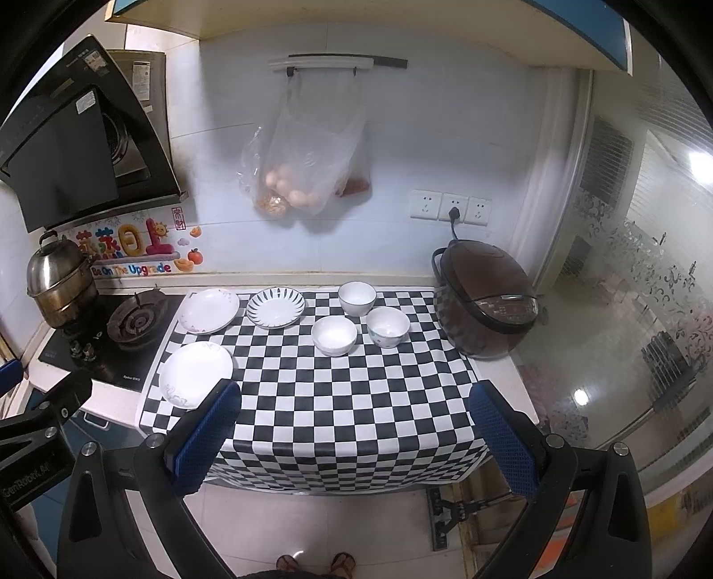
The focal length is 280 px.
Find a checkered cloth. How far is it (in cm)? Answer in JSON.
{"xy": [372, 419], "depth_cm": 58.9}
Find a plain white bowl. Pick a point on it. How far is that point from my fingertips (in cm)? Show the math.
Where the fingertips would meet: pixel (358, 379), depth ≈ 12.9 cm
Plain white bowl: pixel (357, 296), depth ≈ 84.2 cm
Ahead = object depth - fingertip depth = 84.2 - 12.9 = 71.3 cm
Right of the fingertips ≈ 0.2 cm
Down from the fingertips ≈ -5.8 cm
Straight-line distance = √(ahead² + right² + down²) = √(71.3² + 0.2² + (-5.8)²) = 71.5 cm
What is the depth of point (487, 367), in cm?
71.4
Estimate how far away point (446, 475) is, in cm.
72.0
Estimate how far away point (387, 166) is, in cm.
70.9
